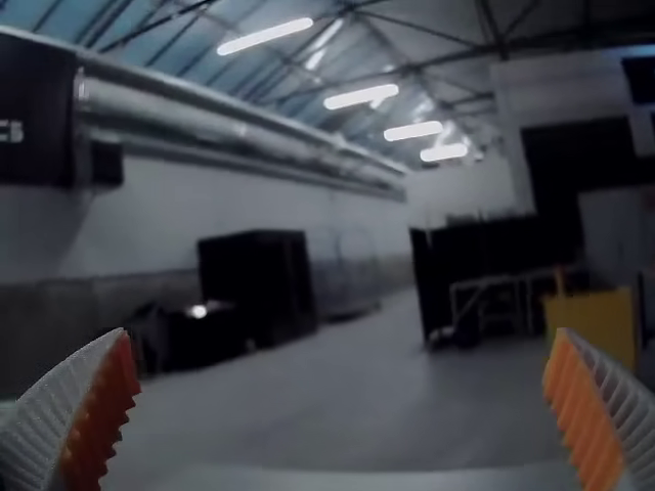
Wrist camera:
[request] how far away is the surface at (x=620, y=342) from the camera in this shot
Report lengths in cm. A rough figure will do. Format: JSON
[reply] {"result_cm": 344}
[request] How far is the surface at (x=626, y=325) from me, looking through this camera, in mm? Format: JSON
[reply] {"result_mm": 3423}
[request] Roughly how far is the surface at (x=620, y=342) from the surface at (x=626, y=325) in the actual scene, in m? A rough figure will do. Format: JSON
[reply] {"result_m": 0.12}
